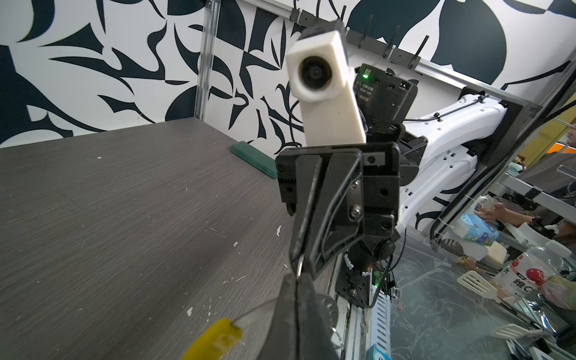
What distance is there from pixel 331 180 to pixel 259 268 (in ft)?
1.091

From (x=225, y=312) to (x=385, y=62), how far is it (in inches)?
27.36

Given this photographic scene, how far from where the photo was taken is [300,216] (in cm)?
11.6

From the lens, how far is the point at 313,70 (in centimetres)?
12.4

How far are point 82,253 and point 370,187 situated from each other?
0.436m

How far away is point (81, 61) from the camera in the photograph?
487 mm

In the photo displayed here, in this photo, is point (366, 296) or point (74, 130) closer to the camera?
point (366, 296)

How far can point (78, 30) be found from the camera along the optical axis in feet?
1.514

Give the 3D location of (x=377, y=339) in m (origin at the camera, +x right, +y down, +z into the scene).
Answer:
(0.148, 0.282, 0.362)

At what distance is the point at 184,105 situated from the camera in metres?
0.807

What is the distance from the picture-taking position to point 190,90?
800mm

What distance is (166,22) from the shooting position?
61.9 cm

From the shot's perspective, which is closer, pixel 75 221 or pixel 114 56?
pixel 75 221

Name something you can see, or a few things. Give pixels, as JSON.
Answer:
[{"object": "keyring", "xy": [249, 315]}, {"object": "tiny metal ring", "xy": [299, 267]}]

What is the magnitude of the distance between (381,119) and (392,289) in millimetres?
421

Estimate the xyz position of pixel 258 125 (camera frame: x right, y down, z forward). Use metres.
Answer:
(-0.151, -0.178, 0.824)

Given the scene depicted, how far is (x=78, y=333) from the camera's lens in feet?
0.809

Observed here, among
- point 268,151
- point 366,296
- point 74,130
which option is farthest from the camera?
point 268,151
